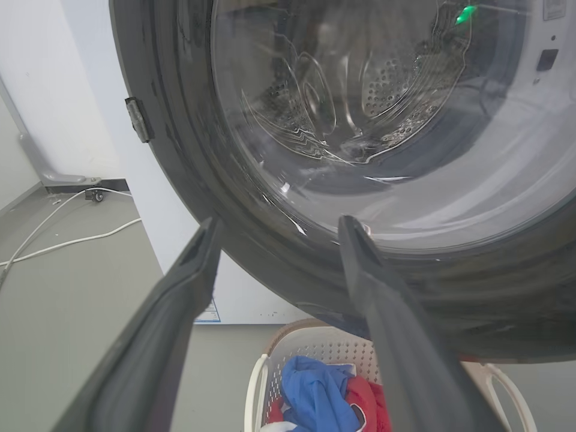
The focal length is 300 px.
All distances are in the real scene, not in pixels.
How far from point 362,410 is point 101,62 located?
48.8cm

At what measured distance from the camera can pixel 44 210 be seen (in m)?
1.012

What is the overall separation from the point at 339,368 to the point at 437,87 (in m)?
0.409

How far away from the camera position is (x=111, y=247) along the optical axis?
0.839 m

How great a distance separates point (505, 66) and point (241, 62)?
0.291m

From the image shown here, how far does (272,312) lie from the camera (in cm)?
54.4

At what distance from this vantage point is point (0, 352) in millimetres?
585

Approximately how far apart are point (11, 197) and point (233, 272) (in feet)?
3.097

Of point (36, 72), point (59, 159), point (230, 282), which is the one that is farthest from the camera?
point (59, 159)

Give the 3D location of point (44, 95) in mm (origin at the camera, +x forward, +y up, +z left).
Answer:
(884, 384, 774)

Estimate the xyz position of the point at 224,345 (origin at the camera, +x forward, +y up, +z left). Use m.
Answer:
(0.573, -0.252, 0.123)

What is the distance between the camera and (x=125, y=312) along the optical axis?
65.2 cm

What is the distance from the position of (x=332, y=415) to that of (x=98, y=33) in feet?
1.564

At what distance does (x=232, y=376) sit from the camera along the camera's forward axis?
1.722 feet

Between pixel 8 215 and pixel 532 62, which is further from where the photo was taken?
pixel 8 215

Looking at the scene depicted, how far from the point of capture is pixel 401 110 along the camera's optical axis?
1.208 ft

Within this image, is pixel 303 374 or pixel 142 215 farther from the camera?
pixel 142 215

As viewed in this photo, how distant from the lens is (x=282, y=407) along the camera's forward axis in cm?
36.3

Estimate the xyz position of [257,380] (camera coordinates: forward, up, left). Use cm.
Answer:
(35.4, -19.8, 3.7)

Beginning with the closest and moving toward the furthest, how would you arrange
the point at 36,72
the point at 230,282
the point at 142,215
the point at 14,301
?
1. the point at 142,215
2. the point at 230,282
3. the point at 14,301
4. the point at 36,72

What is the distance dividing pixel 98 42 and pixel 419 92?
1.185 ft

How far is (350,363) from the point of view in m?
0.458

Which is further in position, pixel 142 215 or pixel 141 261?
pixel 141 261
